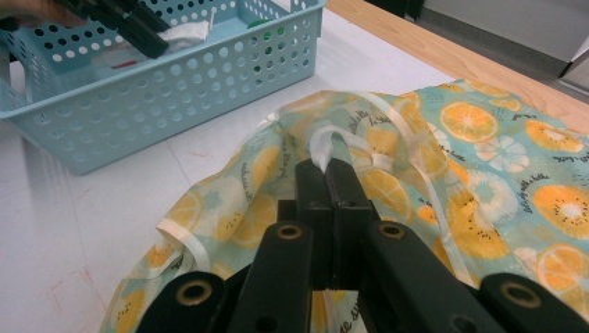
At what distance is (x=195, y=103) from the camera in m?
0.28

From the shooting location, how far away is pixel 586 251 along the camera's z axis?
19.9 cm

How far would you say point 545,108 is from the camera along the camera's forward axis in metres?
0.32

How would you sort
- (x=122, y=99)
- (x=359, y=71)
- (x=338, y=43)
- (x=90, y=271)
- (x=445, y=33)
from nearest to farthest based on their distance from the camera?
(x=90, y=271), (x=122, y=99), (x=359, y=71), (x=338, y=43), (x=445, y=33)

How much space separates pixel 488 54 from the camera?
1.42 meters

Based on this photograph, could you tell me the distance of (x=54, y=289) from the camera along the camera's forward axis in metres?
0.21

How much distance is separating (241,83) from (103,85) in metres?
0.12

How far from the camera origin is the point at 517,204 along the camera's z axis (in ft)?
0.74

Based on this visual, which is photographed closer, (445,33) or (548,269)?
(548,269)

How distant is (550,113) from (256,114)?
31.3 centimetres

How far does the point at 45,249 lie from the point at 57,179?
7.1cm

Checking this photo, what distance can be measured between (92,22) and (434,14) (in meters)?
1.69

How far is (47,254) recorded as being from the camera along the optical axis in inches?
8.95

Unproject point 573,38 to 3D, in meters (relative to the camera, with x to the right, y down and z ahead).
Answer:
(1.089, -0.500, 1.174)

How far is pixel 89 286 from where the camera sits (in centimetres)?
21.0

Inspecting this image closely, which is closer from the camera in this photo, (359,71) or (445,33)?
(359,71)

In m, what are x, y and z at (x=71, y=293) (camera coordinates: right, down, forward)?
(-0.155, 0.089, 0.208)

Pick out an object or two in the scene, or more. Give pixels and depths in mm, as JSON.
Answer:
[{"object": "orange-print cloth bag", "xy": [486, 174], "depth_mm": 244}]
